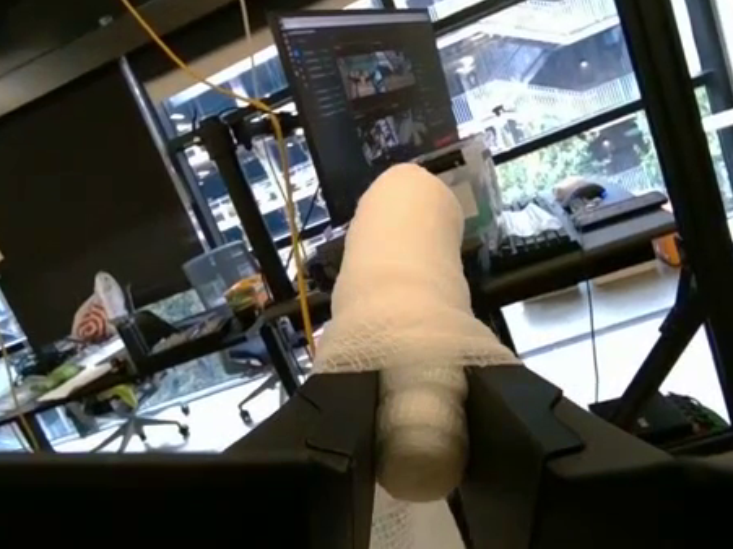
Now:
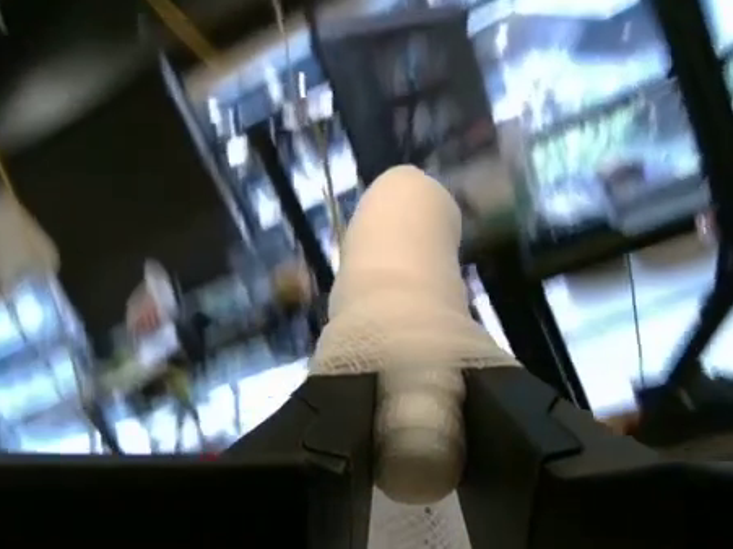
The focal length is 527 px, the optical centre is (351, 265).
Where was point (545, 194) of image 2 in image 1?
[506, 213]
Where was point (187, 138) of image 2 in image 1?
[146, 134]
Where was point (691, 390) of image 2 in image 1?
[648, 412]
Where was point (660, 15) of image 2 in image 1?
[632, 25]
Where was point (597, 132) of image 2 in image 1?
[554, 159]
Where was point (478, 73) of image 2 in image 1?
[445, 85]
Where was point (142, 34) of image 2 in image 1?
[103, 31]
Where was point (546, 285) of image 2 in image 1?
[504, 307]
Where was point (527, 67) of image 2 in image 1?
[490, 90]
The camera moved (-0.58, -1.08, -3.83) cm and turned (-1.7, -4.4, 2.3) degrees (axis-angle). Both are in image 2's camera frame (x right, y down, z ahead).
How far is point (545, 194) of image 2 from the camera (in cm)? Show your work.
Match in image 1: (506, 213)
Lens distortion: small
With the camera's turn undone = (506, 213) rotated by (1.7, 4.4, -2.3) degrees = (549, 188)
Parallax in y = 188 - 194 = -6 px, too small to triangulate
Depth by eye: about 113.7 cm
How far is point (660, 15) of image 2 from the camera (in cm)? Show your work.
Match in image 1: (632, 25)
Lens distortion: small
With the camera's turn undone = (632, 25) rotated by (1.7, 4.4, -2.3) degrees = (680, -18)
Parallax in y = -18 - 15 = -33 px
Pixels from centre = -18 - 265 = -283 px
Depth = (focal length * move down - pixels from centre * move ahead) / parallax = (527 * (-1.08) - (-283) * (-3.83)) / (-33) = (-569.16 - 1083.89) / (-33) = -1653.05 / (-33) = 50.1 cm
